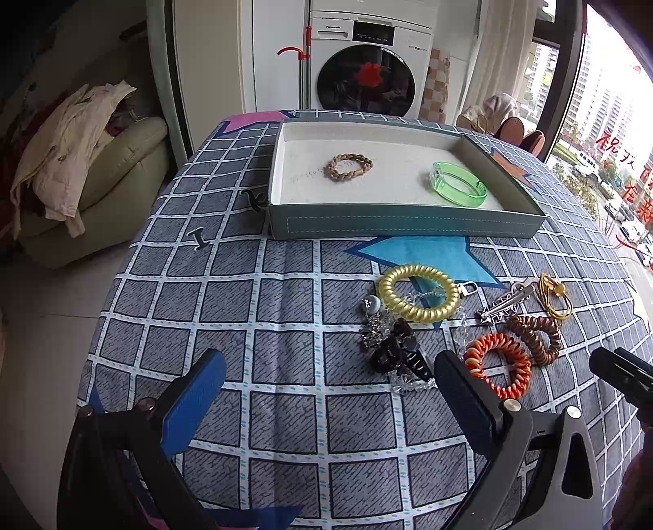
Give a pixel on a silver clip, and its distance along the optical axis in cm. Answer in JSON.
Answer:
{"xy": [505, 303], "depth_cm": 15.9}

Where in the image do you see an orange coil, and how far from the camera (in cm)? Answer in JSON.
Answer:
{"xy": [498, 370], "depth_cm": 13.5}

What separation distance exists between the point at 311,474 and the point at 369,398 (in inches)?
2.11

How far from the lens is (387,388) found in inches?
5.15

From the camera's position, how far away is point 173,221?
21.2cm

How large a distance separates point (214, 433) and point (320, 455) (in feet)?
0.197

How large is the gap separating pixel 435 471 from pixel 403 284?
128 mm

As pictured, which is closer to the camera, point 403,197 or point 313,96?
point 403,197

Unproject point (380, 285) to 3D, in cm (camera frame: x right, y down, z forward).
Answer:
(3.4, 0.4, 16.5)

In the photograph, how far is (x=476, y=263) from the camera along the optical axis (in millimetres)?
192

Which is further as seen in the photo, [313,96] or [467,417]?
[313,96]

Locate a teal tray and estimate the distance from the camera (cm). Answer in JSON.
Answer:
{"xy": [408, 228], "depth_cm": 19.6}

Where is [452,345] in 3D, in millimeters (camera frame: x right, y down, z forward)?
(81, 44, 148)

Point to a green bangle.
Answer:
[458,189]

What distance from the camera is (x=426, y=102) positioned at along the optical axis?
1060 mm

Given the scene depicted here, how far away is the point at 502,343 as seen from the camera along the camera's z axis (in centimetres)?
13.8

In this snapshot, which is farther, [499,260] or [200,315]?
[499,260]

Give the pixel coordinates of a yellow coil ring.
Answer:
(416,293)

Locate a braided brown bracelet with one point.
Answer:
(349, 166)

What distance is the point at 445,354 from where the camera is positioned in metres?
0.097

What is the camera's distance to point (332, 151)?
11.48 inches

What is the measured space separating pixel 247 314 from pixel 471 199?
0.791ft

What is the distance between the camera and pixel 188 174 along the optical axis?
0.261 meters
